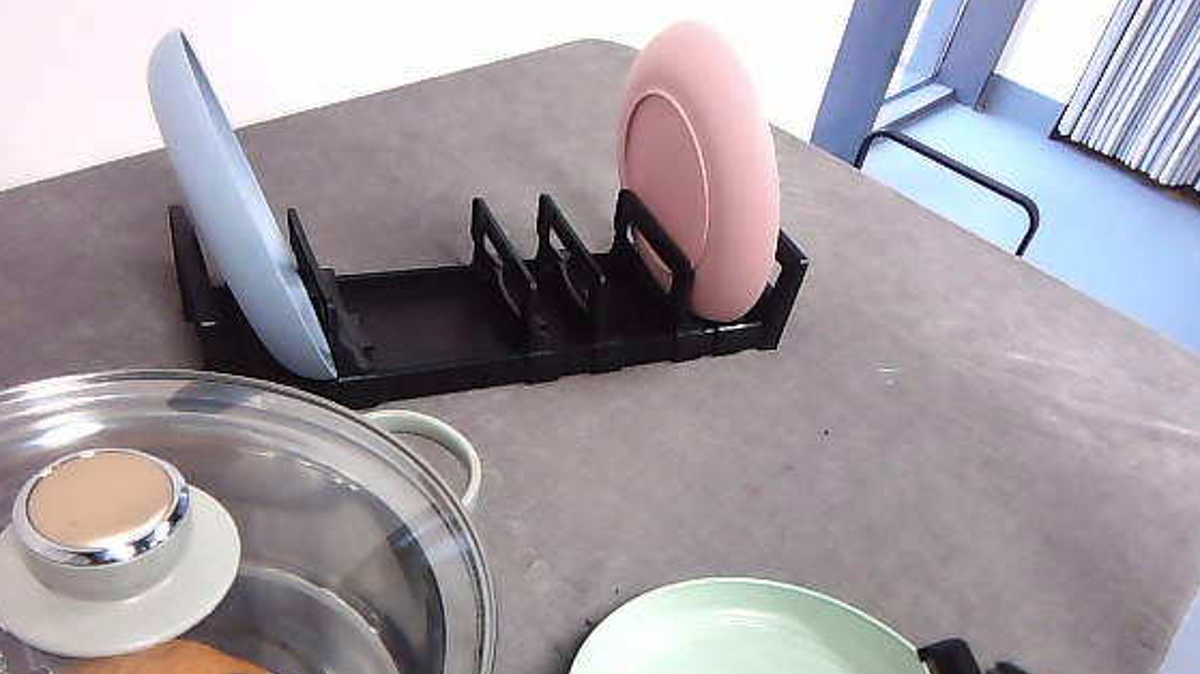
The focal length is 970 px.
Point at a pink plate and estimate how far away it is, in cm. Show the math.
Position in the image: (698, 155)
Edges: (644, 49), (763, 287)
Apparent size = sqrt((763 - 644)**2 + (287 - 49)**2) = 266 px
Real size ~ 17.6 cm
Depth = focal length * real size / apparent size = 970 * 17.6 / 266 = 64.2 cm
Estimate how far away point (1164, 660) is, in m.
0.600
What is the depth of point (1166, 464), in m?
0.743
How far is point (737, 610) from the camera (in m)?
0.543
